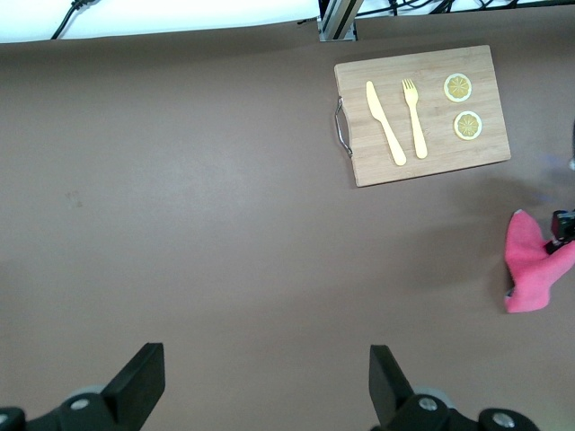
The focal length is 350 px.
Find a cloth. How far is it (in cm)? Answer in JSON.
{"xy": [529, 274], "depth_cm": 67.9}
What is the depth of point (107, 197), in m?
0.62
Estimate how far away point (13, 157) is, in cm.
60.0
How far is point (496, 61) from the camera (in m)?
0.73
